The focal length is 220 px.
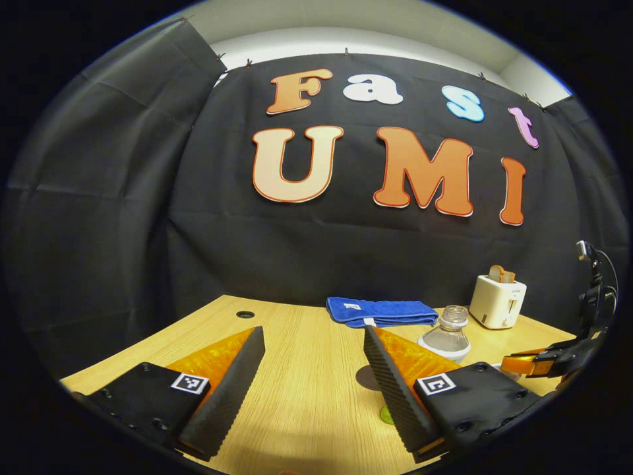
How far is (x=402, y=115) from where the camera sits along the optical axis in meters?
0.615

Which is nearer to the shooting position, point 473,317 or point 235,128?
point 473,317

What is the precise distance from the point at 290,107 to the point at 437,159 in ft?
1.892

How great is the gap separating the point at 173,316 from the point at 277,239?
1.883 feet

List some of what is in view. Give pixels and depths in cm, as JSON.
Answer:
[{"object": "coaster", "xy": [364, 378], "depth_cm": 30.9}, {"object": "bottle", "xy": [448, 333], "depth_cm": 16.4}]

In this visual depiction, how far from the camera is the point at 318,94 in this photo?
639mm

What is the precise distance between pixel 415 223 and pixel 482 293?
37.7 centimetres

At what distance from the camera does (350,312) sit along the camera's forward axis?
0.612 meters

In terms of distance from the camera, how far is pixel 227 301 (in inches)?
25.21

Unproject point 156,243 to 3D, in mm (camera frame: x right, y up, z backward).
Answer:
(-577, -19, -602)

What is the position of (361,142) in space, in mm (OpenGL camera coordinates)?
(153, 365, -634)

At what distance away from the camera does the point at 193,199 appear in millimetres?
667

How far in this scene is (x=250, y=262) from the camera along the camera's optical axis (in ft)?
2.193

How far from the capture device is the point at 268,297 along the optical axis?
0.675 meters

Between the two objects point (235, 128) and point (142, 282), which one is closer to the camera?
point (142, 282)

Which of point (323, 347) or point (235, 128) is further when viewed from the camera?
point (235, 128)

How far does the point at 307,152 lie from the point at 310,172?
0.084 metres

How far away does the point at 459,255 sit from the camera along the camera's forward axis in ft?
2.024
